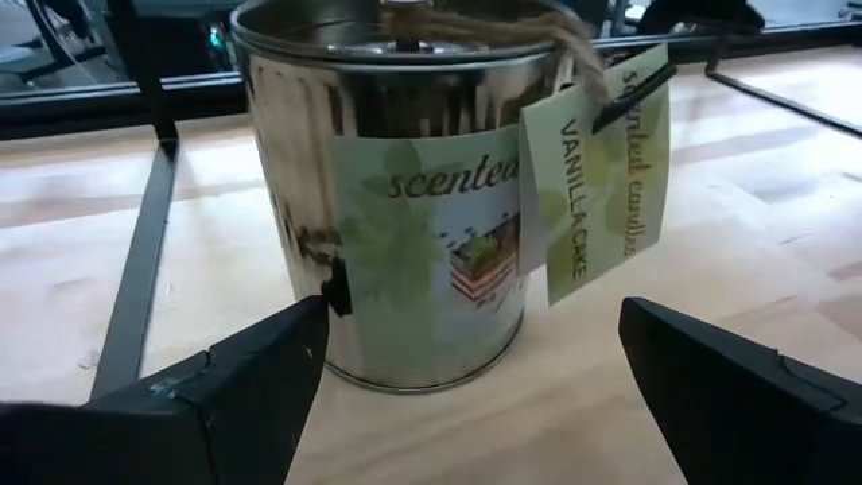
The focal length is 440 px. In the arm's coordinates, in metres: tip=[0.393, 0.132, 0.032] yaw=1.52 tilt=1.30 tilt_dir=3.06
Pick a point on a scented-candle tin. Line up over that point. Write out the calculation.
Scented-candle tin: pixel (392, 202)
Where the gripper would land: (455, 406)
Error right in the picture ≈ -0.022 m
Error up in the picture ≈ 0.003 m
Picture right, in the arm's axes = (cos(yaw), sin(yaw)) = (cos(1.52), sin(1.52)) = (0.051, 0.999)
Picture up, in the arm's axes = (-sin(yaw), cos(yaw)) = (-0.999, 0.051)
Move = error right * picture right + error up * picture up = -0.022 * (0.051, 0.999) + 0.003 * (-0.999, 0.051) = (-0.004, -0.022) m
Goal = tip + move = (0.393, 0.132) + (-0.004, -0.022) = (0.389, 0.110) m
Length of the move = sqrt((-0.004)^2 + (-0.022)^2) = 0.022 m
Lined up before the move (within 0.02 m)? 0.022 >= 0.02, so no
